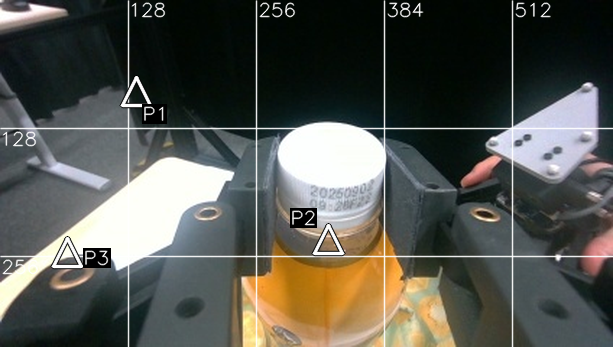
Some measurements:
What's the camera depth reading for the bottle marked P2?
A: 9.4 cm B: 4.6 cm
A: 9.4 cm
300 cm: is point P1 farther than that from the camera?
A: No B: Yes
A: No
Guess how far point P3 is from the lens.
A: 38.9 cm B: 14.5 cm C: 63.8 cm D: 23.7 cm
A: 38.9 cm
